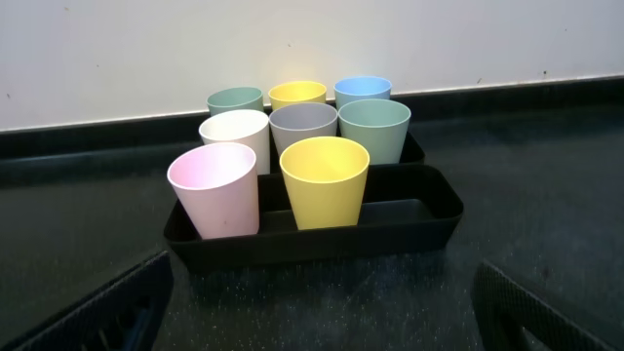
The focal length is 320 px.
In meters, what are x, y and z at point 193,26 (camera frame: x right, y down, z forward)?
(-0.181, -0.239, 0.501)

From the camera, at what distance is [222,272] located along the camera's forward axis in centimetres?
30.9

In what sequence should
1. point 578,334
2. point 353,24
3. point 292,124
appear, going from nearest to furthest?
1. point 578,334
2. point 292,124
3. point 353,24

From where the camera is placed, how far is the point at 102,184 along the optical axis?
464 millimetres

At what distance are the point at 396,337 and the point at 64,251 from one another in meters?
0.359

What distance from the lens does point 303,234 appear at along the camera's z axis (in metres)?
0.283

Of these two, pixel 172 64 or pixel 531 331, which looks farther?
pixel 172 64

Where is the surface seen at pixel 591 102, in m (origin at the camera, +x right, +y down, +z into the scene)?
(0.525, -0.136, 0.577)

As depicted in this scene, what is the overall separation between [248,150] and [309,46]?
293 mm

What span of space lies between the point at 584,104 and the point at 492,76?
18.2 cm

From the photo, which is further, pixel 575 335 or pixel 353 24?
pixel 353 24

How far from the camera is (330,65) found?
545 millimetres

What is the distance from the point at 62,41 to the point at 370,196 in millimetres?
540

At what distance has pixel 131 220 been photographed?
38.7 centimetres

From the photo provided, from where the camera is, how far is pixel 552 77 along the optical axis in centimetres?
57.7

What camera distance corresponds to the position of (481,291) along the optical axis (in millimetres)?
94

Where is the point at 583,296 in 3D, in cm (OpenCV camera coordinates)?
(23.3, 10.1, 26.3)

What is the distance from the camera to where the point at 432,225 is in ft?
0.937

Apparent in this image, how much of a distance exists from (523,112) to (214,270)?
0.598 m

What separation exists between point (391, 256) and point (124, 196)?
36.2cm

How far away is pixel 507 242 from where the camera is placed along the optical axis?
317 mm

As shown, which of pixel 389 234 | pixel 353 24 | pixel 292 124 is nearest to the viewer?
pixel 389 234
